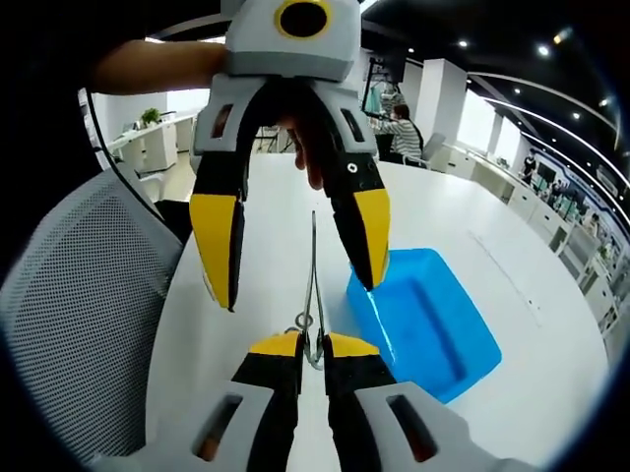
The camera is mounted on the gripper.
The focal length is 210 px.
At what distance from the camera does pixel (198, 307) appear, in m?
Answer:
0.194
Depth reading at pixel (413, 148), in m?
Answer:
1.864
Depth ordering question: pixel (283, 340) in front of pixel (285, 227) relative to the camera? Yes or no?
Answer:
yes
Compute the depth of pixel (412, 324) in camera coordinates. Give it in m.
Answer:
0.206
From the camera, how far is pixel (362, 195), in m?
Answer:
0.097
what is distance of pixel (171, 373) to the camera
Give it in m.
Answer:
0.129
